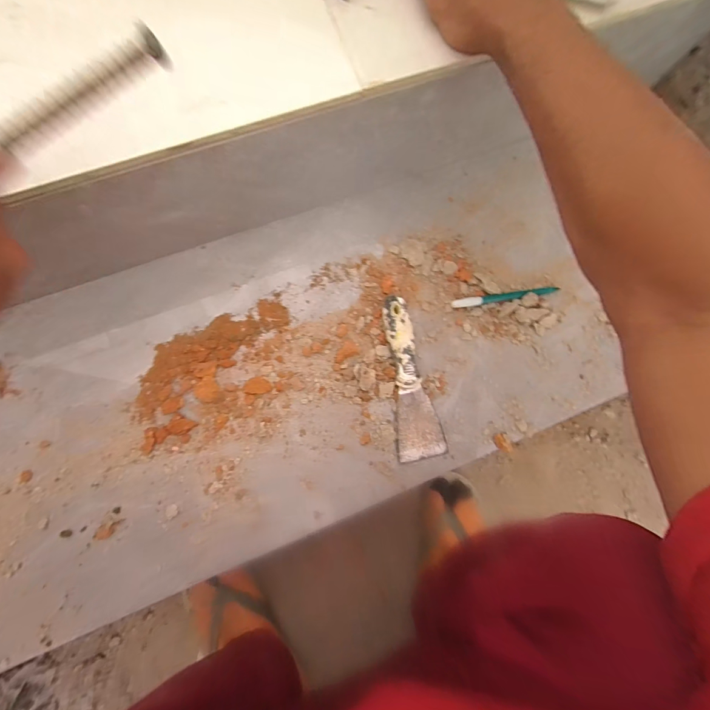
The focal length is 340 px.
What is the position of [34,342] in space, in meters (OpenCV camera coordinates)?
(-0.371, -0.014, 0.399)

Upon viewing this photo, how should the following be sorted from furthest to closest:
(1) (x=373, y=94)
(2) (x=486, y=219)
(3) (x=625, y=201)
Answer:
(2) (x=486, y=219), (1) (x=373, y=94), (3) (x=625, y=201)

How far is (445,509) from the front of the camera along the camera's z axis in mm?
537

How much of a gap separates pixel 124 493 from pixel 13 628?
16.2cm

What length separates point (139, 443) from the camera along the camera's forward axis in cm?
38.4

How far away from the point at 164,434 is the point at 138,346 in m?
0.11

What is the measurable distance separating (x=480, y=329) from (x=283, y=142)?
0.30 m

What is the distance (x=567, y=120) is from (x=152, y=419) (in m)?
0.47

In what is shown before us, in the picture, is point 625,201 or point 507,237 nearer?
point 625,201

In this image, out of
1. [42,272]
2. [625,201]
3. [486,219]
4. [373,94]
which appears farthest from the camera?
[486,219]

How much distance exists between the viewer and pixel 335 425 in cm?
40.2

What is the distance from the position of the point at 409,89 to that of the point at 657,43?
30.0 centimetres

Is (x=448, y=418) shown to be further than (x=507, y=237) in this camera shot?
No

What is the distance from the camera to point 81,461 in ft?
1.24

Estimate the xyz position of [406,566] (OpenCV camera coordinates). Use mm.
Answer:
(85, 343, 545)

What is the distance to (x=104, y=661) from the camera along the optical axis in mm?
501

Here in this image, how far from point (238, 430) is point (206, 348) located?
103 mm

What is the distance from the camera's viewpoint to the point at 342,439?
399 mm

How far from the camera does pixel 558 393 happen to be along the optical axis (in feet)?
1.38

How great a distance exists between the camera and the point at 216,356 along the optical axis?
0.40m

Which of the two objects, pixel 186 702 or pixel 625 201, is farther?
pixel 186 702

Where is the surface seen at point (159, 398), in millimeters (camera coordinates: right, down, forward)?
(-224, 50, 392)

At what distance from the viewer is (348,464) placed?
396 millimetres
